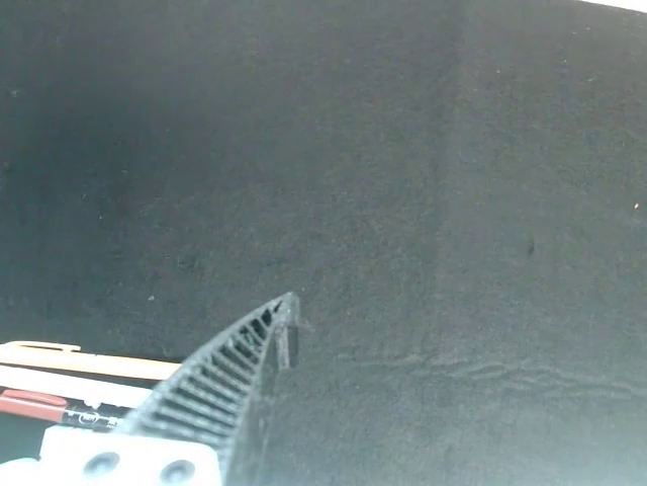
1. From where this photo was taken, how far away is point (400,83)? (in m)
0.347m
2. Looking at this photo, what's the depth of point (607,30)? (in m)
0.371m
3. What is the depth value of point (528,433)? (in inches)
12.1in
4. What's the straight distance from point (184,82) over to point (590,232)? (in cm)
31.8cm
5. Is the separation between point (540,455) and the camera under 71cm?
Yes
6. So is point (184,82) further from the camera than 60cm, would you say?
No
